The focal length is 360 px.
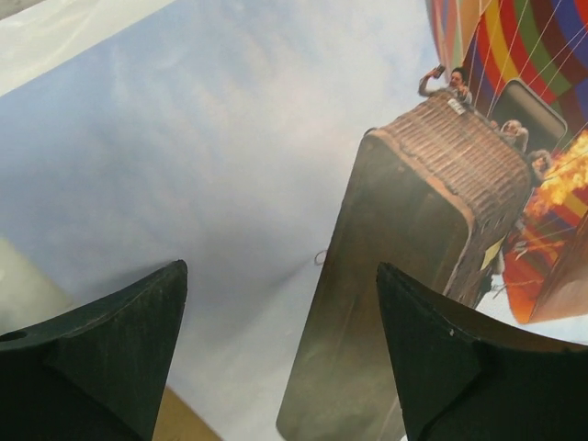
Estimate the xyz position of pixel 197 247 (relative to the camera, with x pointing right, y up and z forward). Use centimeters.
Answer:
(-4.4, -1.0, 15.7)

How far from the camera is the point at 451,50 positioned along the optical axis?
190 millimetres

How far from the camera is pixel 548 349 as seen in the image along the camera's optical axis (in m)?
0.06

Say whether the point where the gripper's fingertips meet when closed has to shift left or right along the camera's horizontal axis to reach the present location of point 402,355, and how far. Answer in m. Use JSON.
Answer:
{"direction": "right", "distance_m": 0.040}

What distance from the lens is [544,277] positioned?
0.20 metres

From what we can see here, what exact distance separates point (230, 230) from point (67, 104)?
0.08 meters

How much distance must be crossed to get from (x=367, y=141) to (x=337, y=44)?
0.05m

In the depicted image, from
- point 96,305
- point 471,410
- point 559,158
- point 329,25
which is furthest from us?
point 559,158

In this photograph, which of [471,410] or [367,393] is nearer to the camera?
[471,410]

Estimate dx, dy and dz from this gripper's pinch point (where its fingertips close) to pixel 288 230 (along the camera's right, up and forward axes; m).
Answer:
(0.003, 0.016, 0.026)

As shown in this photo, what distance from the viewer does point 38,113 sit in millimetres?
123

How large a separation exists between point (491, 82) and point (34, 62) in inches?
7.92

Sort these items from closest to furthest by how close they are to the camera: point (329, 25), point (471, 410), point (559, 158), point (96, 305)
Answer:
point (471, 410)
point (96, 305)
point (329, 25)
point (559, 158)

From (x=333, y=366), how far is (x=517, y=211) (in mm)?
130

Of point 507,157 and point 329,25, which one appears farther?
point 507,157

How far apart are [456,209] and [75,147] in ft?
0.56

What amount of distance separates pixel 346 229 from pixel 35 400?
14.6 centimetres

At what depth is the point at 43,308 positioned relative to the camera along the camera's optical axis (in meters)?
0.14

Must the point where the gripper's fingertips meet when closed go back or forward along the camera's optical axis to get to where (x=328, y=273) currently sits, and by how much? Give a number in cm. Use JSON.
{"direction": "forward", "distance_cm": 3.8}

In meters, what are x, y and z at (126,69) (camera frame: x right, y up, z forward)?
(-0.064, 0.058, 0.133)

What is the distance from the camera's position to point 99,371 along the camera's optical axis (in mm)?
83

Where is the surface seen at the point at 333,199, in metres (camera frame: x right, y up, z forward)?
(0.018, 0.013, 0.183)

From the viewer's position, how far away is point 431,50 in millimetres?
193

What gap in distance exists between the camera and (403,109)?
0.20 meters

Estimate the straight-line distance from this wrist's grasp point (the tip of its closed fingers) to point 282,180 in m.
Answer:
0.04

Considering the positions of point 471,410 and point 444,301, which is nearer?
point 471,410

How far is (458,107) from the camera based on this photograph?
0.19 metres
